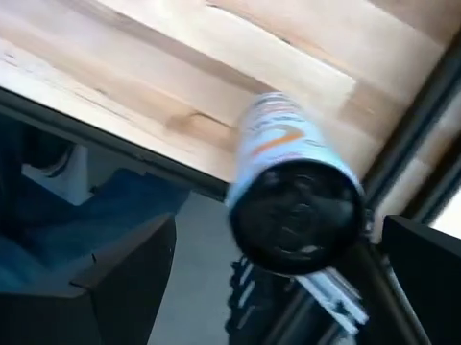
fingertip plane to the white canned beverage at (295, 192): 1.6 cm
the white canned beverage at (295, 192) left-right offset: 0.4 cm to the right
